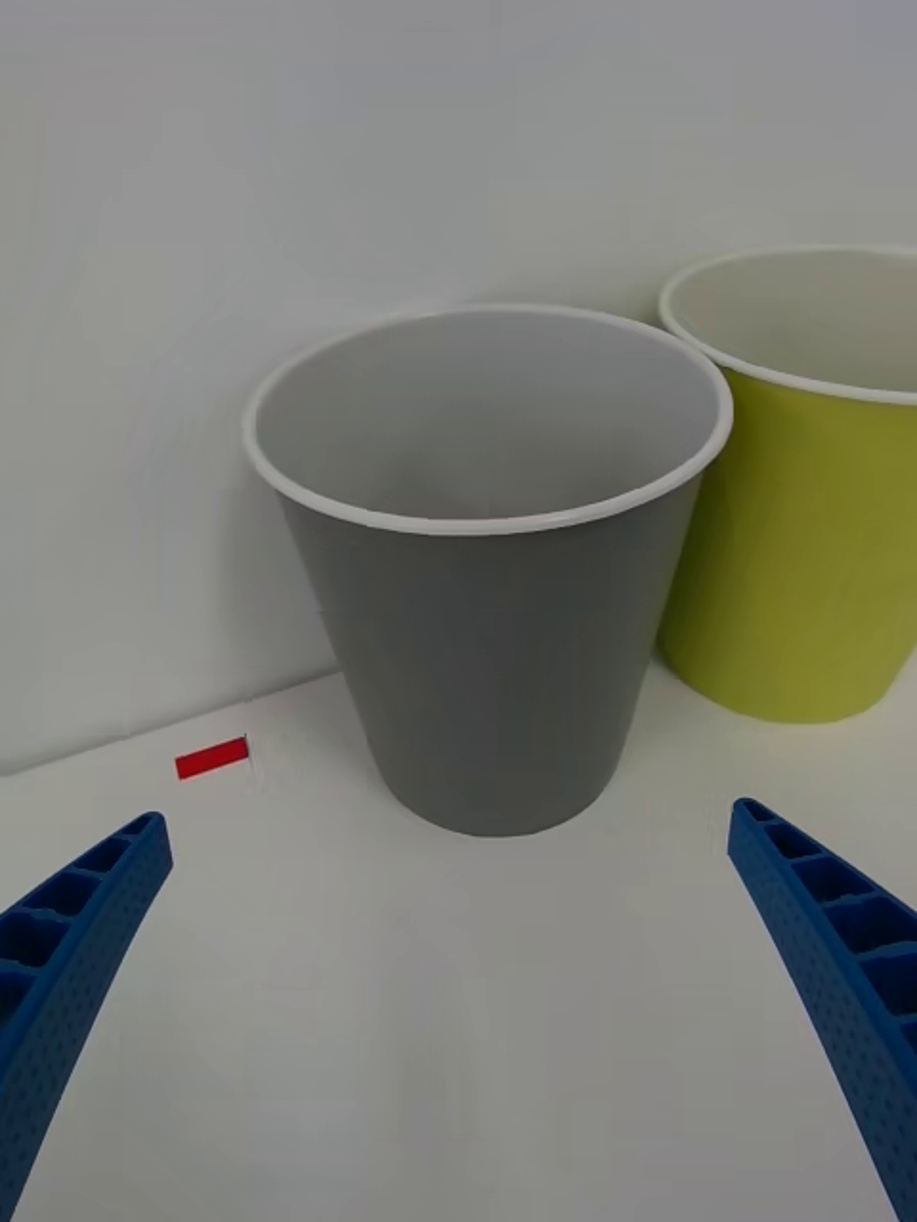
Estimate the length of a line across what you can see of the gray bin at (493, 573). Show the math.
True size ~ 25.6 cm
Edge pixels: (442, 312), (624, 748)
Size in the image = sqrt((624 - 442)**2 + (748 - 312)**2) = 472 px
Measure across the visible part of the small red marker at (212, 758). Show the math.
True size ~ 4.6 cm
Edge pixels: (176, 770), (249, 747)
Size in the image = sqrt((249 - 176)**2 + (770 - 747)**2) = 77 px
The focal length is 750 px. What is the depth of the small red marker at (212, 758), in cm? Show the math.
Distance from the camera = focal length * true size / size in the image = 750 * 4.6 / 77 = 44.8 cm
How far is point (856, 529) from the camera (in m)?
0.356
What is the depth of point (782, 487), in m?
0.357
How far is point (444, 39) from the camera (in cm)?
33.7
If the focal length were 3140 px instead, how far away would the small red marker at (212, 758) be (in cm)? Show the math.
Distance from the camera = focal length * true size / size in the image = 3140 * 4.6 / 77 = 187.6 cm
